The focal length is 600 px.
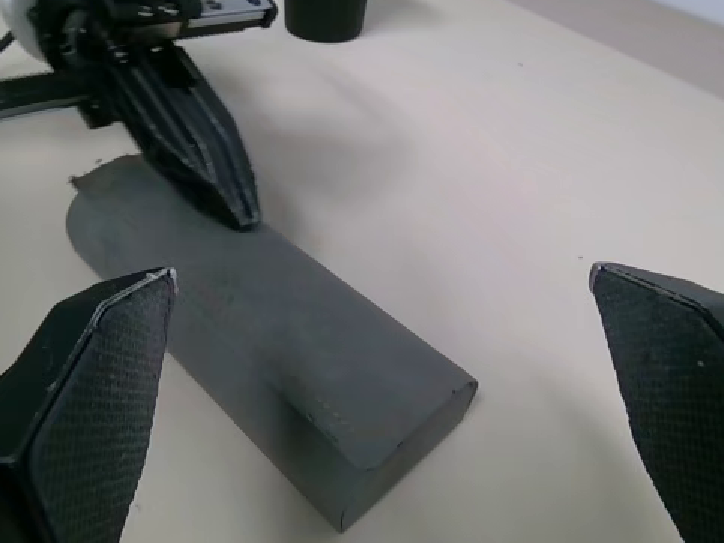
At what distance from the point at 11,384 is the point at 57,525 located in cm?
1.6

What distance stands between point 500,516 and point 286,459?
6.0 centimetres

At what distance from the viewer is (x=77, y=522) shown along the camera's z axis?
0.209ft

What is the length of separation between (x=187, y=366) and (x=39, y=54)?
5.46 inches

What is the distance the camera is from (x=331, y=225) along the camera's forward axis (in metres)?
0.256

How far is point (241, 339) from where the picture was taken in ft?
0.555

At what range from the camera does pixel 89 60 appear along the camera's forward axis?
0.204 m

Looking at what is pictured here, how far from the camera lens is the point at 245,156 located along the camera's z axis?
208 millimetres

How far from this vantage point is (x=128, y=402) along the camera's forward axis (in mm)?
80

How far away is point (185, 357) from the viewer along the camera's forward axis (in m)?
0.183

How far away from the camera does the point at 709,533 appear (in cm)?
7.4

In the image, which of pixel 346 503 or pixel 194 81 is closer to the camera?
pixel 346 503

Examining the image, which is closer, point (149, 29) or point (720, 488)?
point (720, 488)

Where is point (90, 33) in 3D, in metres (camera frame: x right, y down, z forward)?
(-0.093, -0.082, 0.196)

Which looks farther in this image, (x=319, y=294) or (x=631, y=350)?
(x=319, y=294)

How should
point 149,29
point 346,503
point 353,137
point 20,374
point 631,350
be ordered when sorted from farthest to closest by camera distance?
point 353,137 → point 149,29 → point 346,503 → point 631,350 → point 20,374

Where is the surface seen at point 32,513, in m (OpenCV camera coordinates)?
(-0.032, 0.024, 0.057)

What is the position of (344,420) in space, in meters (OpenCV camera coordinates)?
(-0.005, 0.038, 0.153)

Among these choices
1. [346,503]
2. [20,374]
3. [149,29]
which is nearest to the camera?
[20,374]

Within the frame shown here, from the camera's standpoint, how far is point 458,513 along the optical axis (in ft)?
0.541

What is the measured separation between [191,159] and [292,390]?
8.8 centimetres

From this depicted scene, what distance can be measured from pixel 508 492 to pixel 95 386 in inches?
5.27

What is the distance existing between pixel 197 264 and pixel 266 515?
7.8cm
